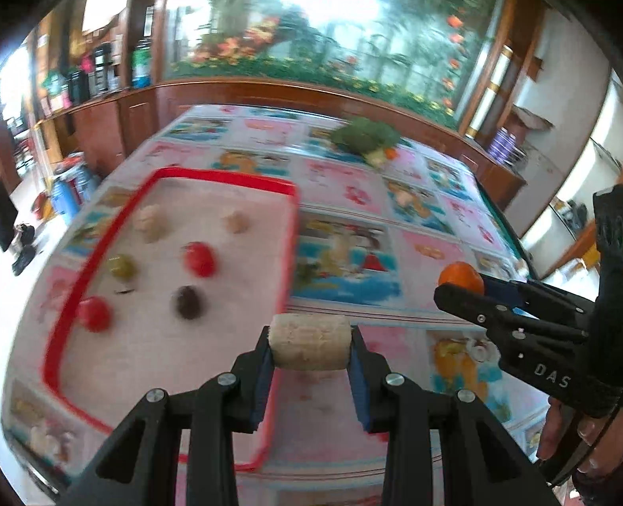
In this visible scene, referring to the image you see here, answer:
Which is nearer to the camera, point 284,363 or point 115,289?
point 284,363

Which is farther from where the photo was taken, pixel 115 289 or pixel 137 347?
pixel 115 289

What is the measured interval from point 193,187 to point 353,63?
119.4 cm

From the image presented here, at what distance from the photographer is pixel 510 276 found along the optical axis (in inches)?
12.89

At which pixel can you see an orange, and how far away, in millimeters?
(460, 275), 152 millimeters

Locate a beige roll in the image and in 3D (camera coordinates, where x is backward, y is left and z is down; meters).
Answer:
(309, 346), at (-0.094, 0.001, 0.038)

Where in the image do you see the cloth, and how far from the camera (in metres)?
(392,203), 0.363 metres

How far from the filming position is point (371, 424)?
0.195 ft

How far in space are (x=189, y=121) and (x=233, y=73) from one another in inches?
32.15

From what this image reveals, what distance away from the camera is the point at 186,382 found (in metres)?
0.148

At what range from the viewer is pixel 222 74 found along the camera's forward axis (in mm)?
941

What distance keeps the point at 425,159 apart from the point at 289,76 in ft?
2.958

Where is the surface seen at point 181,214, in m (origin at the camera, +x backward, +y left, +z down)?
(-0.256, 0.152, -0.048)

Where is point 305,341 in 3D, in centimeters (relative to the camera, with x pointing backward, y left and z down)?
(-9.5, 0.2, 3.6)

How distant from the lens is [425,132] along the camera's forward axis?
3.752 ft

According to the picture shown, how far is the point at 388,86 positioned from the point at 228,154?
1.136 metres

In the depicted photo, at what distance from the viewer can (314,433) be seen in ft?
0.474

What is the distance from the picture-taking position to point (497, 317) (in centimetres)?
10.7

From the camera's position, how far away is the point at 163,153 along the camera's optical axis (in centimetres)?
33.7

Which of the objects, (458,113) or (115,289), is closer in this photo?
(115,289)
